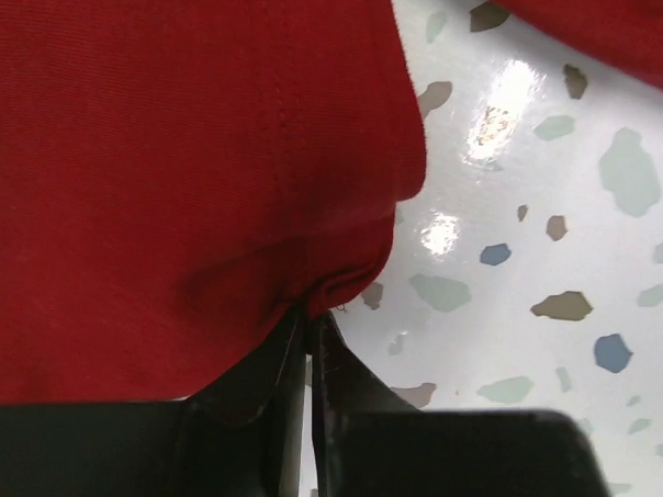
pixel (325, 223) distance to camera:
12.7 cm
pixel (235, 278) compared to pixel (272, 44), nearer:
Pixel (272, 44)
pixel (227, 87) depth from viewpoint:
11.3 cm
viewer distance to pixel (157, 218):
12.5 cm
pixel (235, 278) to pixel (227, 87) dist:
5.6 cm
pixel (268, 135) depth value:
11.7 cm
